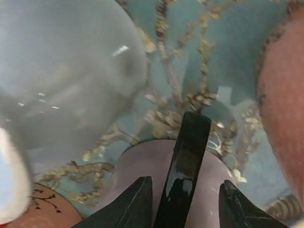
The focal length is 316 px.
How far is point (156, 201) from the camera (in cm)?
14.8
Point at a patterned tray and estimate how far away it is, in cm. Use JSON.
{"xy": [190, 52], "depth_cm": 16.3}
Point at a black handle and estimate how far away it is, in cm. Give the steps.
Pixel: (182, 168)
Opposite edges: (166, 178), (195, 185)
Span in the image = √((195 - 166)² + (185 - 178)²) = 30 px
Actual span ≈ 1.3 cm
Depth = focal length · actual span / span in the image = 316 · 1.3 / 30 = 13.7 cm
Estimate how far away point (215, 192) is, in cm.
16.4
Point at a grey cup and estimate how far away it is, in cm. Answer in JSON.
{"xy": [51, 52], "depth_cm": 11.7}
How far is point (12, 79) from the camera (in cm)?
10.2
